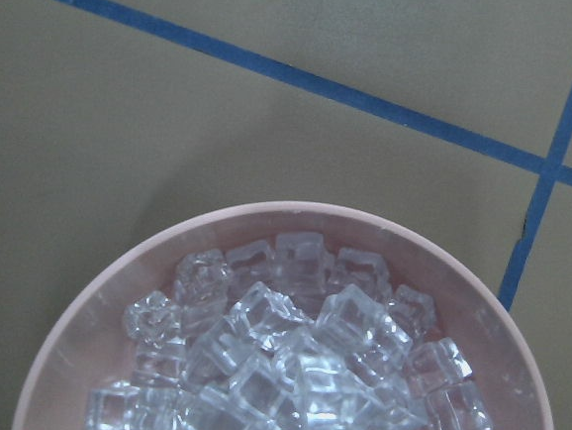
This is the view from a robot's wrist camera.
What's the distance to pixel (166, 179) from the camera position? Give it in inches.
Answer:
10.3
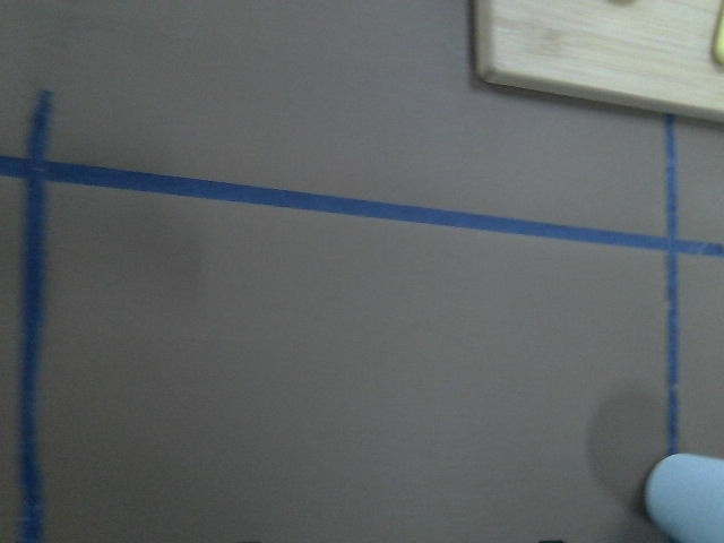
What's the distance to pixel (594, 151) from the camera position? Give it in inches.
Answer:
14.2
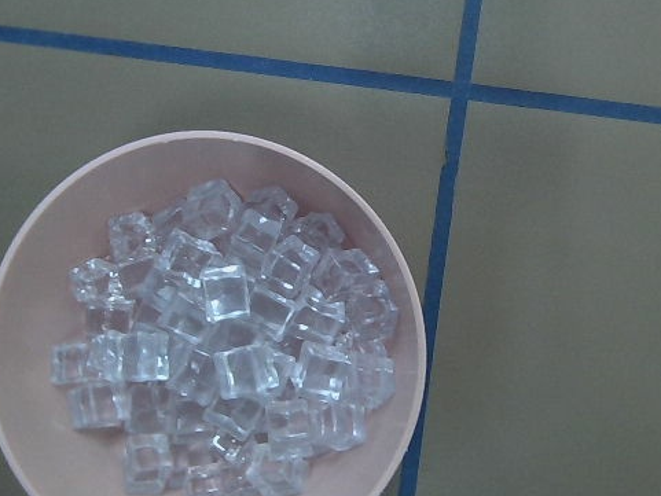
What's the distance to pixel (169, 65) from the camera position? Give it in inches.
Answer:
15.6
